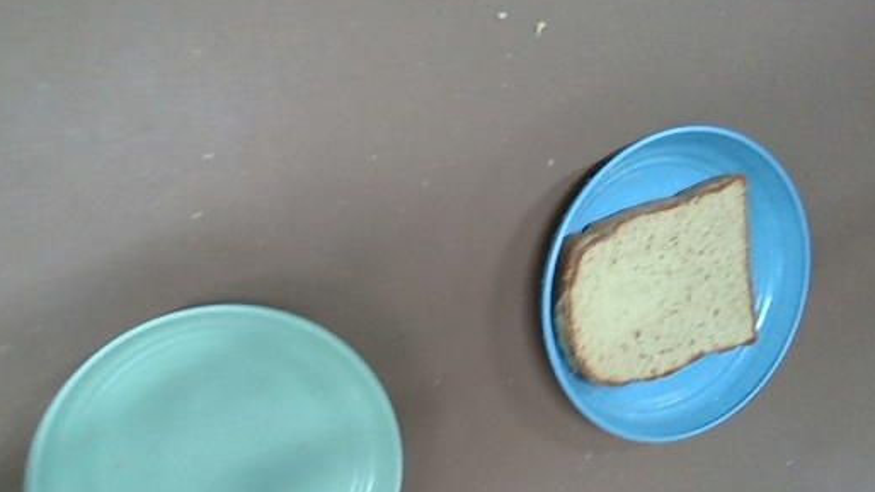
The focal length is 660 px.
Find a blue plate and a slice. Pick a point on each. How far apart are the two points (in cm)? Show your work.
Blue plate: at (674, 407), depth: about 44.6 cm
Slice: at (656, 285), depth: about 40.8 cm
Offset across the image: about 8.6 cm
Depth offset = 44.6 - 40.8 = 3.8 cm
Total distance = sqrt(offset across the image^2 + depth offset^2) = sqrt(8.6^2 + 3.8^2) = 9.4 cm
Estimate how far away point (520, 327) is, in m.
0.42
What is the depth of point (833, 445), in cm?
50.8
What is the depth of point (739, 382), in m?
0.45
